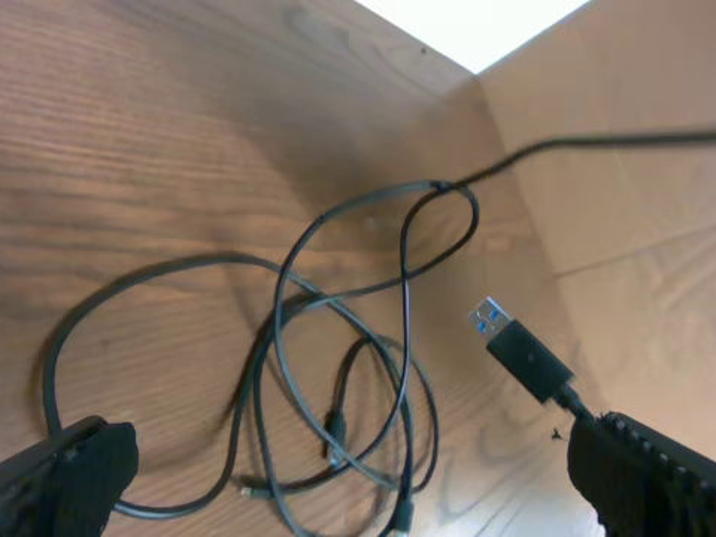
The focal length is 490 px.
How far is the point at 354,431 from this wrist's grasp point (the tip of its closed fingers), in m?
0.27

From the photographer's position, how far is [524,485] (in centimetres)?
52.4

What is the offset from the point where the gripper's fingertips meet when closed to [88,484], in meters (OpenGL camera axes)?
(-0.044, -0.003, 0.013)

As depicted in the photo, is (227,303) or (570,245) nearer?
(227,303)

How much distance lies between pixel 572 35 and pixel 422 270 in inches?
23.03

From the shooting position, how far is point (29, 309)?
0.709 feet

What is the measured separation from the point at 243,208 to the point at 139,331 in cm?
12.2

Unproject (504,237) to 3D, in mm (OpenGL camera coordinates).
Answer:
(224, 47, -741)

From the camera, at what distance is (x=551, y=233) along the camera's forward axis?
2.833 feet

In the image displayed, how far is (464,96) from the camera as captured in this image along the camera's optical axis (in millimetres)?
827

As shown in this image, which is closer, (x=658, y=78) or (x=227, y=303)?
(x=227, y=303)

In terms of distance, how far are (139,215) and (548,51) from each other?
31.77 inches

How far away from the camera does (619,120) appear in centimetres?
78.7

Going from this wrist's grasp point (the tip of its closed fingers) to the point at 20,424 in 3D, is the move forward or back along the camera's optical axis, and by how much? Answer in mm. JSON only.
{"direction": "forward", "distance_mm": 104}

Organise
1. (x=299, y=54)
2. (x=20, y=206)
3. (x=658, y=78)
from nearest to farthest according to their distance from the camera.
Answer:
(x=20, y=206), (x=299, y=54), (x=658, y=78)

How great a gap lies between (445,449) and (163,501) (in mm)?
269

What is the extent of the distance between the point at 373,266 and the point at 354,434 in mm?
155

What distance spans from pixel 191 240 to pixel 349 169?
0.21 m

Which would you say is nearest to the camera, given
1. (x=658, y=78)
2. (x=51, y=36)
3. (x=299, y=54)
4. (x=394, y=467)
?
(x=51, y=36)

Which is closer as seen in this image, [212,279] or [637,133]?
[212,279]

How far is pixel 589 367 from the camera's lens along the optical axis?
0.84 m

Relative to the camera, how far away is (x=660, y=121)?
2.476ft

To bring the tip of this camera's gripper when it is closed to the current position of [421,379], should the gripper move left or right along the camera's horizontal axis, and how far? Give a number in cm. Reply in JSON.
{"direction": "right", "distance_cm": 6.0}

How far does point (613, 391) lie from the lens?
824 millimetres

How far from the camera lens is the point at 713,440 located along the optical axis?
0.75 meters

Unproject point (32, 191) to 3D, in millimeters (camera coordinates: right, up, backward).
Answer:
(-160, 38, -234)

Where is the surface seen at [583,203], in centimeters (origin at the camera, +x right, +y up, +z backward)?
(38.6, 11.1, -82.8)
